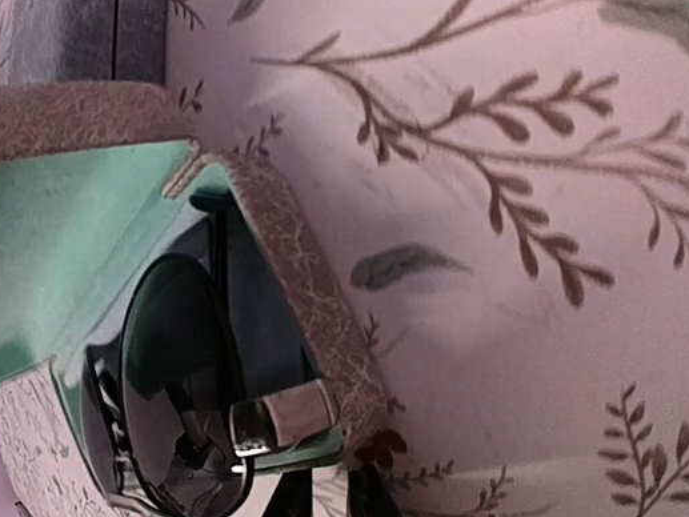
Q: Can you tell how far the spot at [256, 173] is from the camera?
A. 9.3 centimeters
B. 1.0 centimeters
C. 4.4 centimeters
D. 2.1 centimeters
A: A
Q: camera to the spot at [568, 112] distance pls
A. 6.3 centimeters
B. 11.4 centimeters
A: A
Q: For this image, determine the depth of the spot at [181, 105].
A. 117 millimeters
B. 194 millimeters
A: A
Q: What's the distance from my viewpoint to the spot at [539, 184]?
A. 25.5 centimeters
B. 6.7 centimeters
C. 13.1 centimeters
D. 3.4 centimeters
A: B
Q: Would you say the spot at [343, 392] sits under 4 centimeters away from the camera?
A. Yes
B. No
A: B
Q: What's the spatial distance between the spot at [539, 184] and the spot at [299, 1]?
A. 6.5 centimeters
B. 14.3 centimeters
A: A
